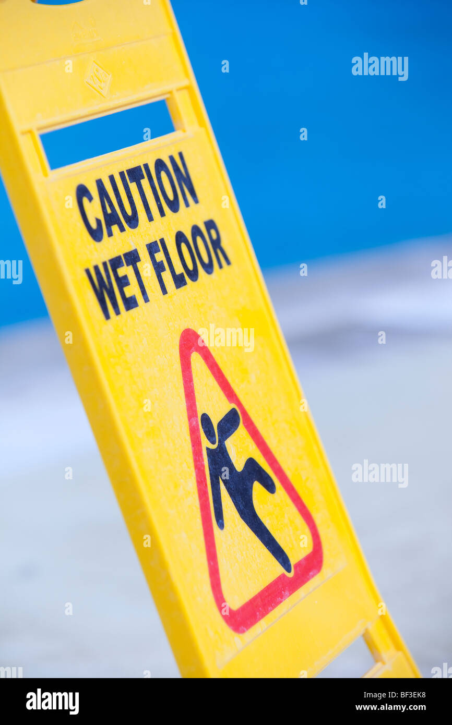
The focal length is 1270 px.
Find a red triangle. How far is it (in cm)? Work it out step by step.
Position in the image: (305, 563)
Endpoints: (188, 327), (273, 608)
Apparent size = √((273 - 188)² + (608 - 327)²) = 294 px
Real size ≈ 22.9 cm
Depth = focal length · real size / apparent size = 1270 · 22.9 / 294 = 98.9 cm
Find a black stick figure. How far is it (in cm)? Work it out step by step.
Position in the image: (239, 483)
Endpoints: (205, 413), (288, 571)
Apparent size = √((288 - 205)² + (571 - 413)²) = 178 px
Real size ≈ 14.1 cm
Depth = focal length · real size / apparent size = 1270 · 14.1 / 178 = 100.6 cm
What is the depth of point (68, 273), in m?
0.900
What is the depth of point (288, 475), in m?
1.060
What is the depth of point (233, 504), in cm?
99.2
